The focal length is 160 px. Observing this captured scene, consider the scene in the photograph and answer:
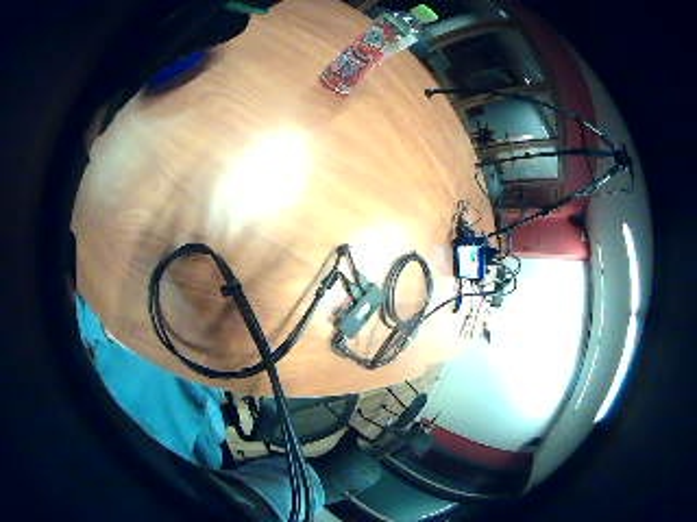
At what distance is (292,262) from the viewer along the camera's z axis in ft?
0.589

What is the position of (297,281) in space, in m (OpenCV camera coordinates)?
(-0.065, 0.035, 0.183)

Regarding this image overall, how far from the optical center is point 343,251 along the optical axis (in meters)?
0.200

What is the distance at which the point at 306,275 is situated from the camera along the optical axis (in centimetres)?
18.8

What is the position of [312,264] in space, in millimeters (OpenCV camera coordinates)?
(-49, 15, 193)

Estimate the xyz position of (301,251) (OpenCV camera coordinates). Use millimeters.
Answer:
(-60, 0, 185)

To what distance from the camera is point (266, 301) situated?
6.39 inches

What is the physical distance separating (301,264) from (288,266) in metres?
0.015

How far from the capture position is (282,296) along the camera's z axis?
0.172 meters

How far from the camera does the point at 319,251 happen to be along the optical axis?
0.197 meters

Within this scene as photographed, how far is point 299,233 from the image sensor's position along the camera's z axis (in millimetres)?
184

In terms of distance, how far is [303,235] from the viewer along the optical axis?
186 millimetres

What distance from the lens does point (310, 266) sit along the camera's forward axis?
0.191 m
